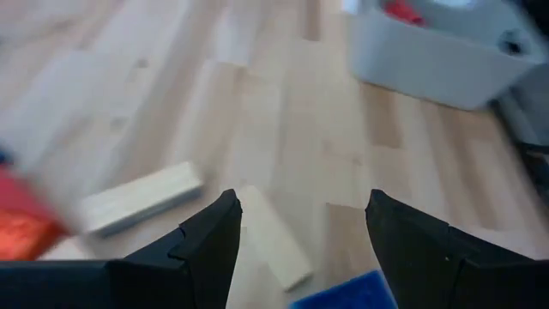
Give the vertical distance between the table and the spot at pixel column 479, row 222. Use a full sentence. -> Measured up from the table, the spot at pixel column 479, row 222 is at 0 mm.
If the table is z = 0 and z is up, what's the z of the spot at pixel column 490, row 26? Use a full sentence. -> Relative to the table, the height of the spot at pixel column 490, row 26 is 57 mm.
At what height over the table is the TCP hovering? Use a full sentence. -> The tool tip's height over the table is 104 mm.
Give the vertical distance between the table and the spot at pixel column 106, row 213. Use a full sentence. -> Relative to the table, the height of the spot at pixel column 106, row 213 is 15 mm.
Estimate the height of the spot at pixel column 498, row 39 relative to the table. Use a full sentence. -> The spot at pixel column 498, row 39 is 55 mm above the table.
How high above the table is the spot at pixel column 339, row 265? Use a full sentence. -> The spot at pixel column 339, row 265 is 0 mm above the table.
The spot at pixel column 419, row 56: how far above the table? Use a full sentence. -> The spot at pixel column 419, row 56 is 53 mm above the table.
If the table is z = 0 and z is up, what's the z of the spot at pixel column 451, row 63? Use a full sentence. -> Relative to the table, the height of the spot at pixel column 451, row 63 is 56 mm.
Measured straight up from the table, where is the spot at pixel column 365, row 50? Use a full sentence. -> Measured up from the table, the spot at pixel column 365, row 50 is at 38 mm.
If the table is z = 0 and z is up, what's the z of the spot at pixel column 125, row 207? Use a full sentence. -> Measured up from the table, the spot at pixel column 125, row 207 is at 15 mm.
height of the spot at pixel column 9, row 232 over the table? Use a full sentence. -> The spot at pixel column 9, row 232 is 24 mm above the table.
